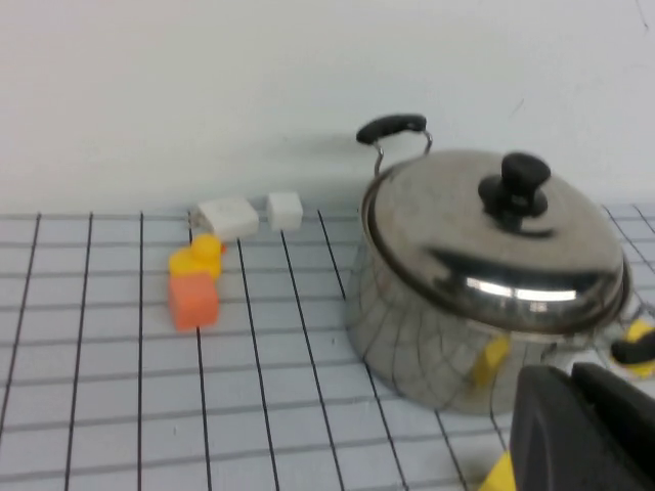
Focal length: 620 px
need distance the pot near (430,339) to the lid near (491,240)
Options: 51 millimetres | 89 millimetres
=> 89 millimetres
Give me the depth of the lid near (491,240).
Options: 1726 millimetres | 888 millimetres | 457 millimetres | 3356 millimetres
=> 457 millimetres
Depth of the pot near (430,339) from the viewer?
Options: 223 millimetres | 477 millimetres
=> 477 millimetres
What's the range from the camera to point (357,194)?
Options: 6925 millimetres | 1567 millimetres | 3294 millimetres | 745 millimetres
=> 745 millimetres
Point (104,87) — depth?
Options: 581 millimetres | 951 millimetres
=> 581 millimetres
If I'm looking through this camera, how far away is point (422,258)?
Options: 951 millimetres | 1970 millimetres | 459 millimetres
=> 459 millimetres
